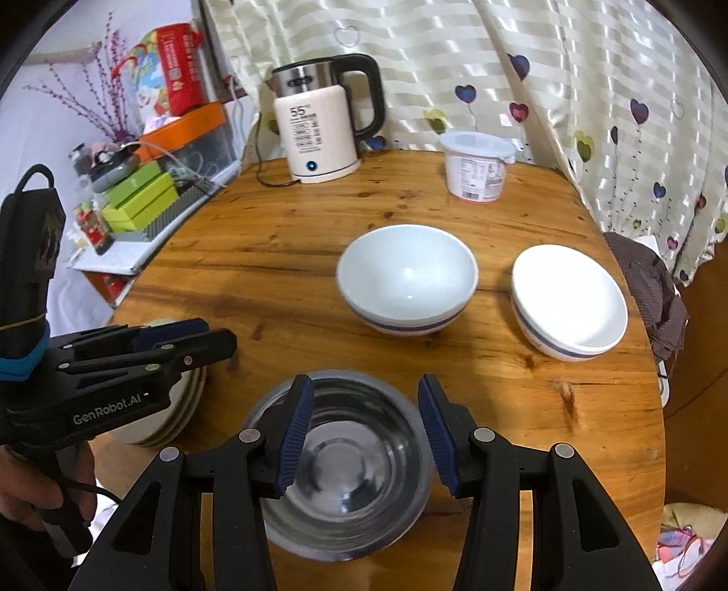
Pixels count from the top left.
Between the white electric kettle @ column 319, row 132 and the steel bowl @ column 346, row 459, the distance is 476 millimetres.
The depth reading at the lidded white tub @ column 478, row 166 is 322 millimetres.
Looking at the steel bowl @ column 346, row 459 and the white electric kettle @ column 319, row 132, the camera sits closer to the steel bowl.
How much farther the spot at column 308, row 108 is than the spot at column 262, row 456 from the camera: 302 millimetres.
